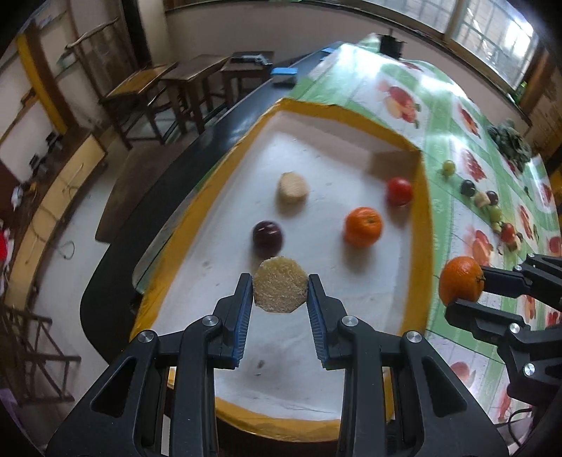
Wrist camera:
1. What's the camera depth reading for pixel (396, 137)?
about 212 mm
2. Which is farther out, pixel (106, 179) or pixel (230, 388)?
pixel (106, 179)
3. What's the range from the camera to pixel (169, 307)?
about 154 mm
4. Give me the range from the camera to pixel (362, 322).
about 77 mm
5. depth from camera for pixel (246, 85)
about 1411 mm
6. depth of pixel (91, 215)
about 989 mm
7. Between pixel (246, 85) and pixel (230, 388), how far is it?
about 1802 mm
